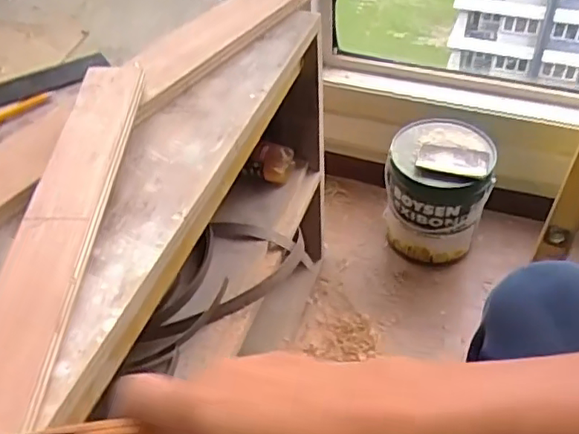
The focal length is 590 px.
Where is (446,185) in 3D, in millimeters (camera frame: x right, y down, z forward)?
(246, -50, 915)

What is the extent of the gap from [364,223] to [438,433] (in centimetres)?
86.6

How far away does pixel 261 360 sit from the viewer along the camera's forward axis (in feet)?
1.08

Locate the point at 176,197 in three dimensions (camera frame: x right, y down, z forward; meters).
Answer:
(-0.101, -0.018, 0.526)

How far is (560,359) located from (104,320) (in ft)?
1.02

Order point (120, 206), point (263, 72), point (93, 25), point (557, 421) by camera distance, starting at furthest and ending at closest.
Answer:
point (93, 25)
point (263, 72)
point (120, 206)
point (557, 421)

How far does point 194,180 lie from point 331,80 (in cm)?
65.4

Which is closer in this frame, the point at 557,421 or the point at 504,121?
the point at 557,421

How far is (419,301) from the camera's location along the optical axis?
3.341 ft

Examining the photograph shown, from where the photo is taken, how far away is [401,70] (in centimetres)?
108.7

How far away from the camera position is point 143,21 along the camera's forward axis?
72.8 centimetres

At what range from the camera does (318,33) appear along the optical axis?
0.76m

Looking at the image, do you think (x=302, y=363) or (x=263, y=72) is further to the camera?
(x=263, y=72)

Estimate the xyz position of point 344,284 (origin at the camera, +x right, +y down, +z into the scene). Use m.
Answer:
(0.098, 0.121, 1.042)

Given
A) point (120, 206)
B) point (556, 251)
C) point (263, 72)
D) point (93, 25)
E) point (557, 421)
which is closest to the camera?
point (557, 421)

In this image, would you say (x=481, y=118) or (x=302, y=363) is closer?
(x=302, y=363)

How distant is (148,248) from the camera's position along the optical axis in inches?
19.14

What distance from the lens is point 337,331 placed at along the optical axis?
38.21 inches

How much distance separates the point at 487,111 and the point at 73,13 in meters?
0.69

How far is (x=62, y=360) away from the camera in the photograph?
1.365 ft

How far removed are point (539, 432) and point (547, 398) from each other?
1.7cm

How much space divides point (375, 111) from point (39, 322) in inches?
31.67

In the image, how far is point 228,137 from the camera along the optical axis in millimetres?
581
